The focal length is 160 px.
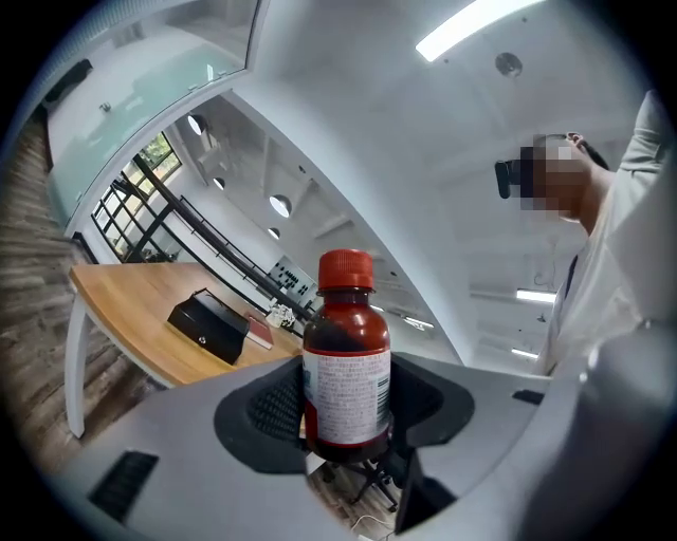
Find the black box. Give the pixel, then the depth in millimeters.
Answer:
(207, 322), 408 millimeters

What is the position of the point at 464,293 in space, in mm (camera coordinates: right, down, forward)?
(2834, 455, 3088)

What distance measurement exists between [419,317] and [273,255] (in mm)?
6843

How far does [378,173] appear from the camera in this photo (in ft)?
6.085

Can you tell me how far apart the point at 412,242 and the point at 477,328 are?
4.027 metres

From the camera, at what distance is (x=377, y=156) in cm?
184.5

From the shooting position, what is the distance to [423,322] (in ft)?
16.997

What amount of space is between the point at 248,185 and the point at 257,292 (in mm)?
4684

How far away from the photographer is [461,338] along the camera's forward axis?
319.8cm

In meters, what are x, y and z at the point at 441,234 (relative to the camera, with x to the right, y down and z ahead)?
(1.781, -0.694, 2.497)

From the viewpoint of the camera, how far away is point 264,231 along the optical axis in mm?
6610

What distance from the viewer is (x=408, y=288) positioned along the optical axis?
2349 mm

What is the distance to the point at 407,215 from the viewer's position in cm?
211.1

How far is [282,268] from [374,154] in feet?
23.149

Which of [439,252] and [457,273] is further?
[457,273]

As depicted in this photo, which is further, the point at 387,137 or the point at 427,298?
the point at 427,298

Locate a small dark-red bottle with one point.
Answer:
[348, 359]

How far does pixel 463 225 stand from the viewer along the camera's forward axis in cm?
236.5

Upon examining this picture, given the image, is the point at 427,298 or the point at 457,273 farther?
the point at 457,273
